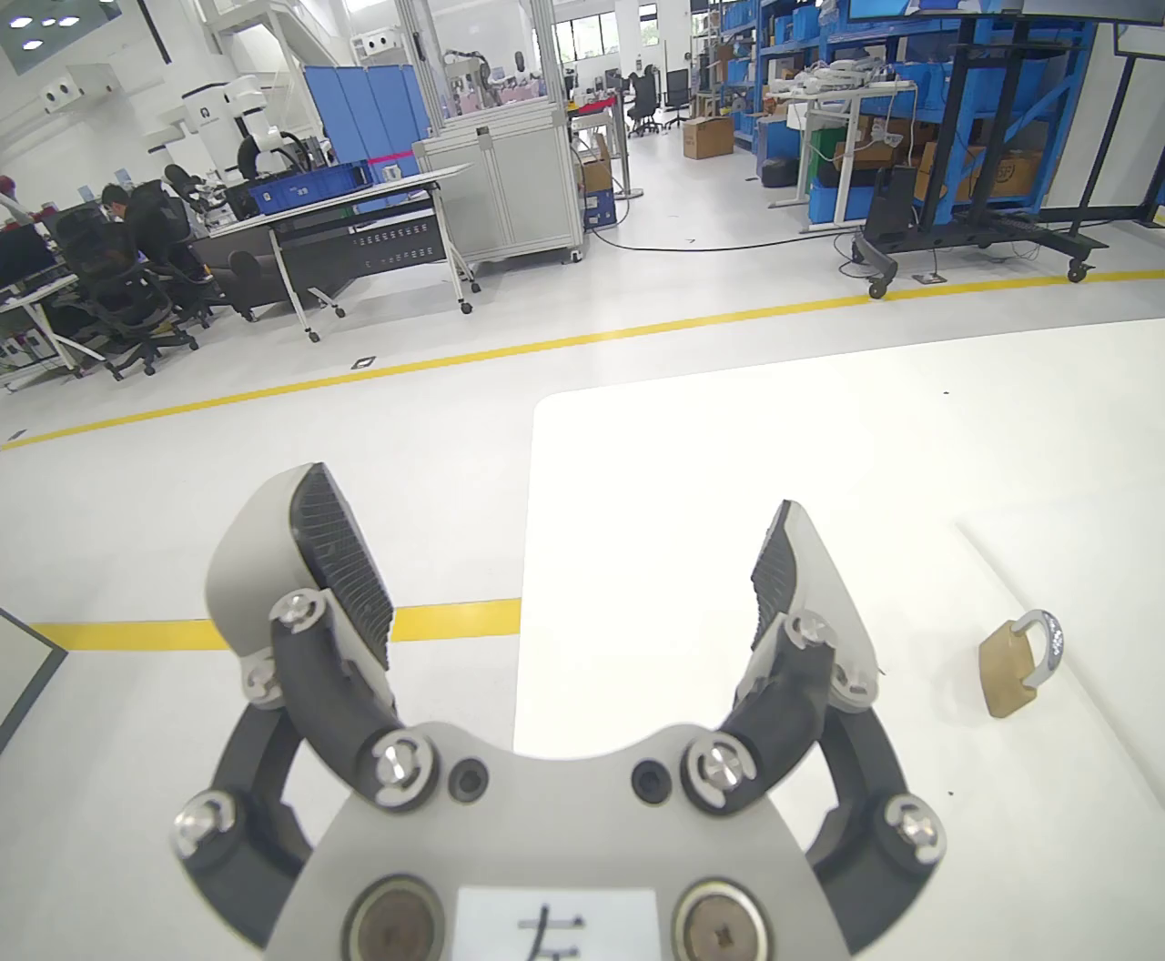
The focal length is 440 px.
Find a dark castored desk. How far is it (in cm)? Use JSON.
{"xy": [365, 243], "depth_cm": 239.2}
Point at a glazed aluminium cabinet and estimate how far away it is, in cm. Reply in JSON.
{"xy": [509, 181], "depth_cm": 265.1}
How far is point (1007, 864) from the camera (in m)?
0.181
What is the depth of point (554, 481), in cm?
41.3
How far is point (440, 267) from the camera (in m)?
3.242
